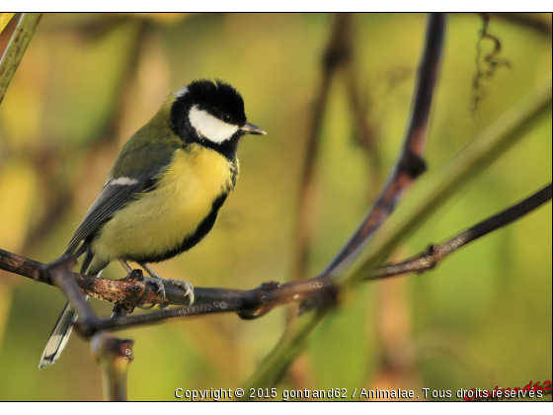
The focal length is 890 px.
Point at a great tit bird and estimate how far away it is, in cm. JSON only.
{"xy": [162, 189], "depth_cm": 32.4}
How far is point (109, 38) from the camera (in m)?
0.335
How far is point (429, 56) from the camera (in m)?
0.270
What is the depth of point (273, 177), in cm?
35.3
